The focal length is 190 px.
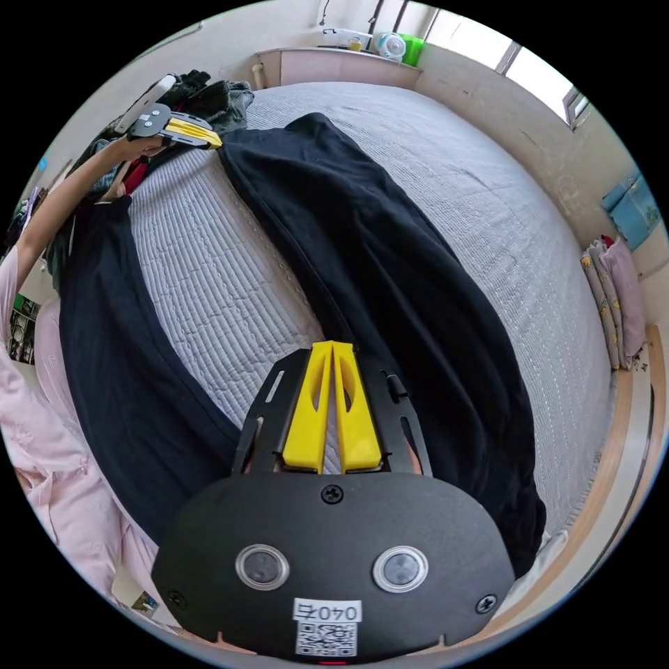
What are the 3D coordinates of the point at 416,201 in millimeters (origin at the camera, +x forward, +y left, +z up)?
(287, -149, 262)

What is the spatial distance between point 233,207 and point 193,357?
23.2cm

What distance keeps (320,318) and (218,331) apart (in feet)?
0.398

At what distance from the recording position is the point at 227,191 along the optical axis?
240 mm

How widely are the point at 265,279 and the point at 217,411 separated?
0.521 feet

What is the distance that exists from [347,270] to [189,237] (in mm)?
243

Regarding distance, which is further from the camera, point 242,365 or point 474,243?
point 474,243

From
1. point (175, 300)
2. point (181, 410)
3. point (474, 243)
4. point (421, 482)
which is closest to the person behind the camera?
point (421, 482)

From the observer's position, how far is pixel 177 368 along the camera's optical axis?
15.9 cm

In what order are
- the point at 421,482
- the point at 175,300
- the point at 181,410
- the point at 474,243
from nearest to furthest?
the point at 421,482, the point at 181,410, the point at 175,300, the point at 474,243

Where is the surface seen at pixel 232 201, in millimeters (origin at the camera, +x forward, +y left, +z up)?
(237, 165, 224)

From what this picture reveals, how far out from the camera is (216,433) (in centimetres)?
15.5

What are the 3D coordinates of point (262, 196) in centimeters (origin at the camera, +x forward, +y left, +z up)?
(22.5, 10.7, 21.1)

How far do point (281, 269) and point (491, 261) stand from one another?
15.21 inches

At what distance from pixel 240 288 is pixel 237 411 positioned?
0.143 metres

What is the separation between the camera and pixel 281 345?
210mm

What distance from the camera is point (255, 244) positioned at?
0.228 metres

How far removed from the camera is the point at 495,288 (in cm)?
27.9

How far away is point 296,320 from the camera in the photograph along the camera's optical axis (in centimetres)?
21.7

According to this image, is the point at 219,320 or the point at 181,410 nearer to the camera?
the point at 181,410

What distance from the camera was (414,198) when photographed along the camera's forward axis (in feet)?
0.947

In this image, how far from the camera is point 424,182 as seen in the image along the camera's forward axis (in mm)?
308
